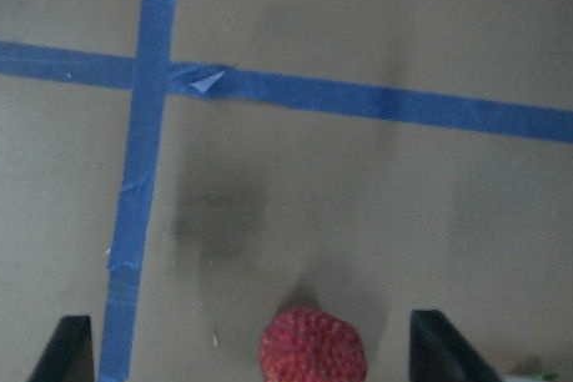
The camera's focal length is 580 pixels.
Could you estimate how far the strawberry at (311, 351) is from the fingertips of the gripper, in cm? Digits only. 1.9
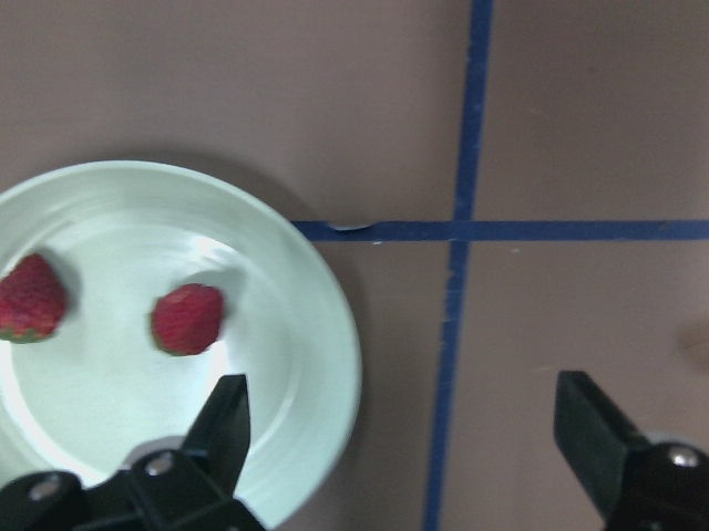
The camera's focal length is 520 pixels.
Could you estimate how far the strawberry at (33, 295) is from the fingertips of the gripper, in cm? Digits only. 16.7
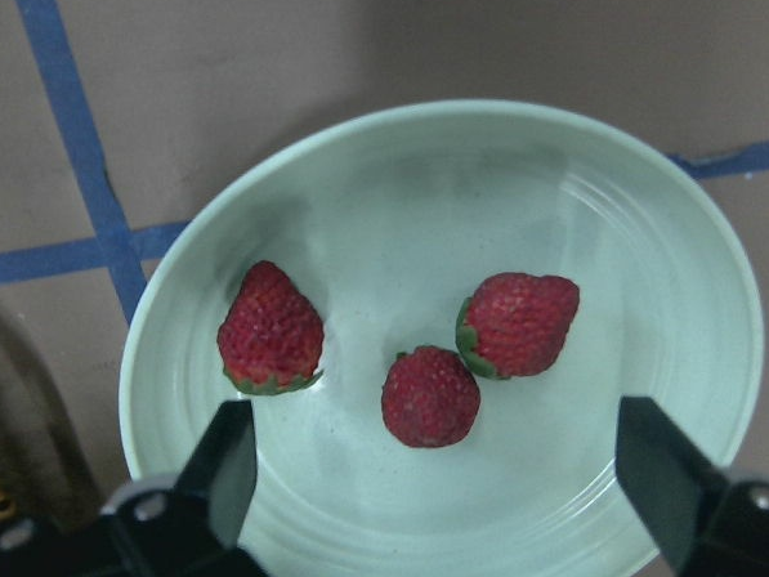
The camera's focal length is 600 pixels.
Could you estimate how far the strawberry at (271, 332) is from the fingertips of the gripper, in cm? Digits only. 5.0
